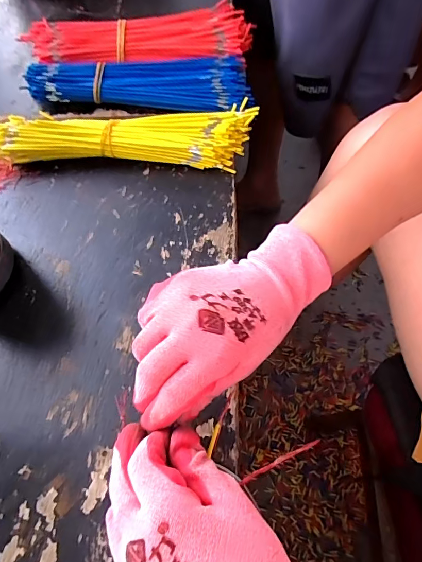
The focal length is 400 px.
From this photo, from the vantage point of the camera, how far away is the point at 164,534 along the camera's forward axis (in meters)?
0.174

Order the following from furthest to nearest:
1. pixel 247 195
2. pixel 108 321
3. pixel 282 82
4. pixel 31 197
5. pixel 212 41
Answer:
pixel 247 195 > pixel 282 82 > pixel 212 41 > pixel 31 197 > pixel 108 321

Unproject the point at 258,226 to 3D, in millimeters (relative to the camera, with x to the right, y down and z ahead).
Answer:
(119, -123, 993)

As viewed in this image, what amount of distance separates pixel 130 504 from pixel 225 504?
5.0 centimetres

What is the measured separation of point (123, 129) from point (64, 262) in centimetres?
15.0

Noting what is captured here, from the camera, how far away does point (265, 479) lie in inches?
29.67

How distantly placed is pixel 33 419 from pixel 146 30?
0.448 m

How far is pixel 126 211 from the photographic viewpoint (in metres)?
0.407

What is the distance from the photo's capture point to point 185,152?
415 mm

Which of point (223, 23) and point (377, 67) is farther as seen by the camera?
point (377, 67)

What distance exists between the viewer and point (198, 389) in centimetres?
22.1

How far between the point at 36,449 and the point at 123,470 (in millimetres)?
121

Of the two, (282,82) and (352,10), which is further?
(282,82)

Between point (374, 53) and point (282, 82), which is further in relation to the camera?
point (282, 82)

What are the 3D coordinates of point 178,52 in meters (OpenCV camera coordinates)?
(-0.035, -0.254, 0.487)

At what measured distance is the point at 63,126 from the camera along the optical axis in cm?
43.2

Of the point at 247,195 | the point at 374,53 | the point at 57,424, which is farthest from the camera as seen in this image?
the point at 247,195

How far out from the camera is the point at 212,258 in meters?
0.370

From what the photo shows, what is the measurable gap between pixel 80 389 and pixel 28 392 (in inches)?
1.73

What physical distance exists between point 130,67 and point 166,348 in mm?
382

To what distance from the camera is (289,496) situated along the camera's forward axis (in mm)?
741

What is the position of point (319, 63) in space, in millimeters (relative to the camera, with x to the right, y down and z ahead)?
(141, -273, 542)

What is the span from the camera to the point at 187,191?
1.348 ft
